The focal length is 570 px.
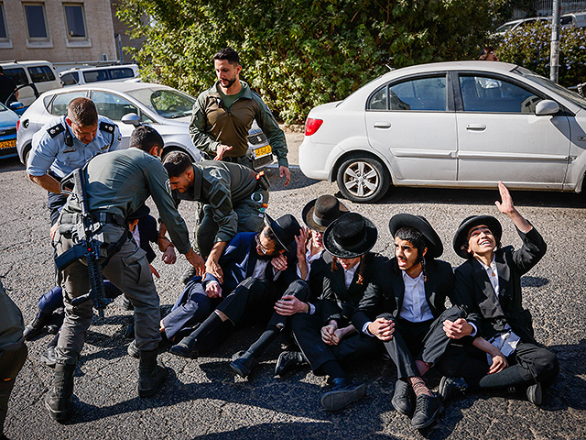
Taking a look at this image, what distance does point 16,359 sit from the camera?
288 cm

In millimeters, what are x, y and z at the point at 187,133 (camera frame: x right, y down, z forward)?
(-1627, -1331, 8711)

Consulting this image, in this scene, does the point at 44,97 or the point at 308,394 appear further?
the point at 44,97

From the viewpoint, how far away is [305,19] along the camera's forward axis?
36.7ft

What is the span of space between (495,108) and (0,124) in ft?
31.0

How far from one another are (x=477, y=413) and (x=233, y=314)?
1.75m

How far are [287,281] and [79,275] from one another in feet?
5.06

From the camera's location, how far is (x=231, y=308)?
409 centimetres

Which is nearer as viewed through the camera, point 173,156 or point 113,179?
point 113,179

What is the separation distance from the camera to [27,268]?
591 cm

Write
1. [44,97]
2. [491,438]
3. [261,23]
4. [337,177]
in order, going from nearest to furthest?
[491,438], [337,177], [44,97], [261,23]

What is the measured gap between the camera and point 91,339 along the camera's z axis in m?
4.46

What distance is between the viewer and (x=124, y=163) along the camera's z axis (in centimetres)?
348

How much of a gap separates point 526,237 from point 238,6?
980 centimetres

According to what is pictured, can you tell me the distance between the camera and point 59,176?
459 cm

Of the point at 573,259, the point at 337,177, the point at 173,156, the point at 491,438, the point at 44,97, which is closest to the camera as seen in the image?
the point at 491,438

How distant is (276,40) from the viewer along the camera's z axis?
11.8m

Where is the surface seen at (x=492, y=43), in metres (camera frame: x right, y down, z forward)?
(4.15, -3.67, 11.80)

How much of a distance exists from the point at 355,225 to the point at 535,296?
74.6 inches

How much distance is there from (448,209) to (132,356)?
4486 mm

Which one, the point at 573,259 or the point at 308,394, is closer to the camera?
the point at 308,394

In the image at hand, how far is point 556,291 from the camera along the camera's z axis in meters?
4.79

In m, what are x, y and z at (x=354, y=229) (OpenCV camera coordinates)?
(0.42, 0.07, 3.89)
